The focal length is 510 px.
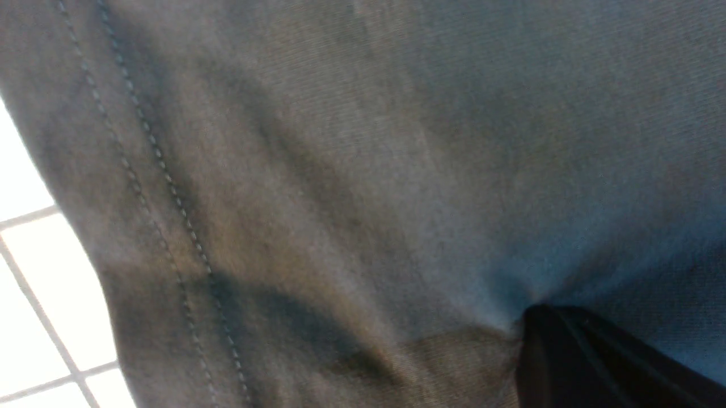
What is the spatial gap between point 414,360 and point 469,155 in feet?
0.147

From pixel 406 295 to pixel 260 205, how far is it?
1.37 inches

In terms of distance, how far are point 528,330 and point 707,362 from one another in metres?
0.042

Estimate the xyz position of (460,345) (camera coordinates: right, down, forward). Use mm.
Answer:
(20, 29, 109)

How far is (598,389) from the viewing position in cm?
8.6

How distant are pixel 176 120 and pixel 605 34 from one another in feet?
0.265

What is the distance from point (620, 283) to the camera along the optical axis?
0.109m

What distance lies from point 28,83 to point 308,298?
0.065m

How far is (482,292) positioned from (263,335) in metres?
0.046

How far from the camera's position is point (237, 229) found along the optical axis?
0.329ft

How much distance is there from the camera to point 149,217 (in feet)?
0.325

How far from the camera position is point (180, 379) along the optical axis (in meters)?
0.106

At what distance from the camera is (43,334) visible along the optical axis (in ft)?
0.351

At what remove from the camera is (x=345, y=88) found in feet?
0.307

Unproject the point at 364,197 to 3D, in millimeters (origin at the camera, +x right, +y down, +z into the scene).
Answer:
(0, -2, 98)

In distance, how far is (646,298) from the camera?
0.110 metres

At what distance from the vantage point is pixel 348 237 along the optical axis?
101 millimetres

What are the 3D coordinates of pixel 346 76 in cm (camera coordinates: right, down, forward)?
(-0.3, -2.4, 9.3)
